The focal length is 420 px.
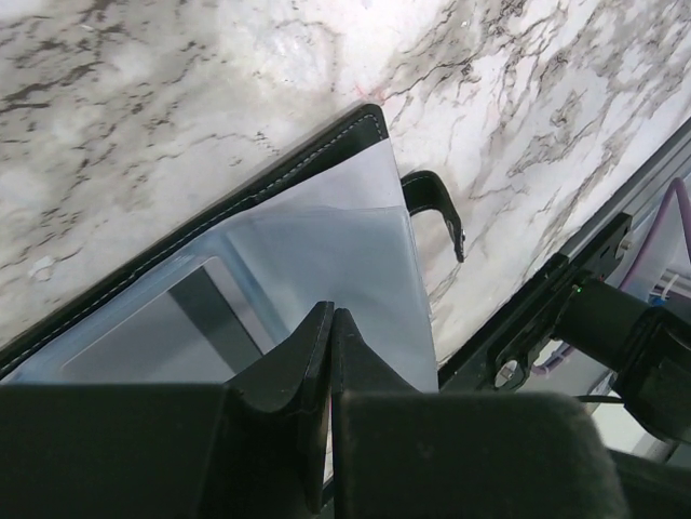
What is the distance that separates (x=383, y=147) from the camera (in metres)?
0.159

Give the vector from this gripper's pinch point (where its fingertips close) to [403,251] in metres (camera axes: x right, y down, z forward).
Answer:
(0.027, -0.024, 0.013)

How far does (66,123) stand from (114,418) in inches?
3.86

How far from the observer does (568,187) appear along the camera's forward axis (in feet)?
0.968

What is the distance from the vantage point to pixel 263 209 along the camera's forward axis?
14.1 centimetres

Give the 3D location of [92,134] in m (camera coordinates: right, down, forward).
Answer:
(-0.065, -0.033, 0.106)

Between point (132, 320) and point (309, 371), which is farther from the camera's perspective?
point (132, 320)

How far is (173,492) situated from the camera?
30 millimetres

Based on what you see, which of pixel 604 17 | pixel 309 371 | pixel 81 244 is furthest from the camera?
pixel 604 17

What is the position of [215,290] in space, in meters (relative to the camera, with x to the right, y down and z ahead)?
(-0.043, 0.008, 0.138)

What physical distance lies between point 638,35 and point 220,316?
0.298m

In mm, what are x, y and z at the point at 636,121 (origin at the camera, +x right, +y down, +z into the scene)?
(219, -109, 318)

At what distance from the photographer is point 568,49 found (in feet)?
0.717

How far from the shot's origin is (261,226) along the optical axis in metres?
0.144

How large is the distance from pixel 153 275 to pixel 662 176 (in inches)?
18.84

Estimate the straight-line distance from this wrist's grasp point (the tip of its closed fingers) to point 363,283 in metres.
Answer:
0.025

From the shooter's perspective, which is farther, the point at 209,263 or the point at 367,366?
the point at 209,263

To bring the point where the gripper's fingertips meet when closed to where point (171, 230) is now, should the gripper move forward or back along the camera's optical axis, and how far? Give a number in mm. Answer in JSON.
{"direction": "back", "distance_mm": 19}

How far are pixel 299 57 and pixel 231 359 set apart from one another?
0.346ft

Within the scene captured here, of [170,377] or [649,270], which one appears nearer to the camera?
[170,377]

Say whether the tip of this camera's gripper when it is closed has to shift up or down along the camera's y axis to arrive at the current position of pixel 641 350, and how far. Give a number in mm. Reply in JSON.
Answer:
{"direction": "down", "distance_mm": 47}

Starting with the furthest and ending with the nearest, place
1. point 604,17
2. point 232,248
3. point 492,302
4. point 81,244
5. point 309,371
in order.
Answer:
point 492,302, point 604,17, point 232,248, point 81,244, point 309,371

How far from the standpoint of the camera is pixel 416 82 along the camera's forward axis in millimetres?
165

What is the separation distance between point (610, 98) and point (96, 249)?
1.004 ft

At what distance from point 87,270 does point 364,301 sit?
97 mm

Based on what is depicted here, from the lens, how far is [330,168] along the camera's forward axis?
0.149 metres

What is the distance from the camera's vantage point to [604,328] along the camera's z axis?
0.337 meters
